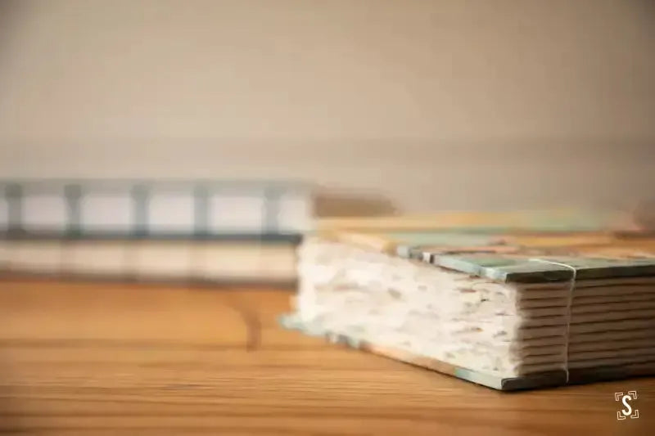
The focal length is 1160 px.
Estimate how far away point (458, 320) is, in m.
0.418
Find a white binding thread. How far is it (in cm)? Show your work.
Pixel: (567, 306)
Edge pixels: (559, 262), (567, 383)
Size in the image = √((567 - 559)² + (383 - 262)²) = 121 px
Actual size ≈ 4.2 cm
Depth = focal length · actual size / size in the image = 1160 · 4.2 / 121 = 40.3 cm
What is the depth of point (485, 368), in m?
0.411
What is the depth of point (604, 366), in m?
0.415
